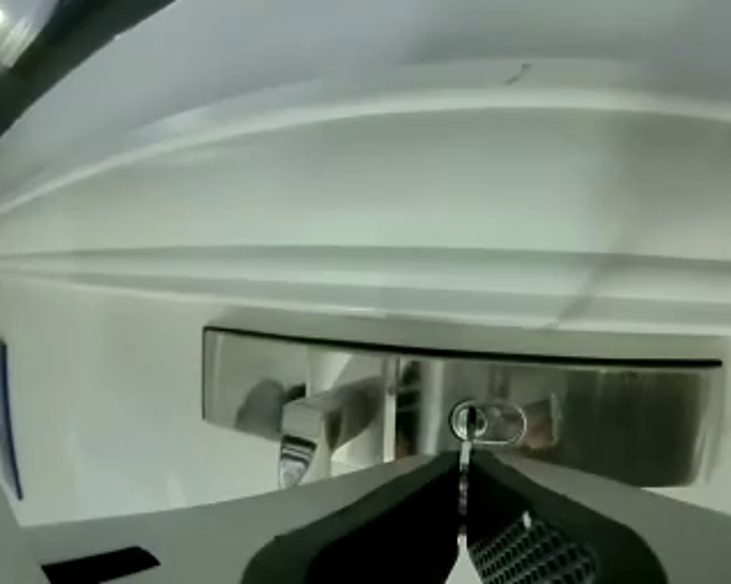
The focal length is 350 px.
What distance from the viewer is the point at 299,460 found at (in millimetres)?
143

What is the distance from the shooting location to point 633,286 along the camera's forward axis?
0.117 m

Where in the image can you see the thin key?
[465, 444]

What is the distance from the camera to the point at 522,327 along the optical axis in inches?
6.36

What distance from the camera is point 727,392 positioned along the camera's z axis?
110mm

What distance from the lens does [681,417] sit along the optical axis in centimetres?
11.8

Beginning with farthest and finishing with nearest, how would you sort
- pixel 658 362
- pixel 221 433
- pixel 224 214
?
pixel 221 433, pixel 224 214, pixel 658 362

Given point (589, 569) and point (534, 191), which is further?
point (534, 191)

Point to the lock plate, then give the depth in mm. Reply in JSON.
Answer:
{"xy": [633, 412], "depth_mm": 129}

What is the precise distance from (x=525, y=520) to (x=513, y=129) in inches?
5.50

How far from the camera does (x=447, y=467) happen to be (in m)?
0.095

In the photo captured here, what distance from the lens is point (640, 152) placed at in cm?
10.5

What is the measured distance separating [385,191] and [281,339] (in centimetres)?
11.6

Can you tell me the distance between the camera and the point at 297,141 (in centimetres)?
17.1

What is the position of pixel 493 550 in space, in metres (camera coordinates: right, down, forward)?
(0.034, 0.079, 0.085)

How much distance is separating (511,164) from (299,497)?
0.140m

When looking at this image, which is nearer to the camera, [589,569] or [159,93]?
[589,569]

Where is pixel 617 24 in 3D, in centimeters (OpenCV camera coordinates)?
(12.3, -14.5, 12.2)

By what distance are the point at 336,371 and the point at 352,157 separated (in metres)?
0.116
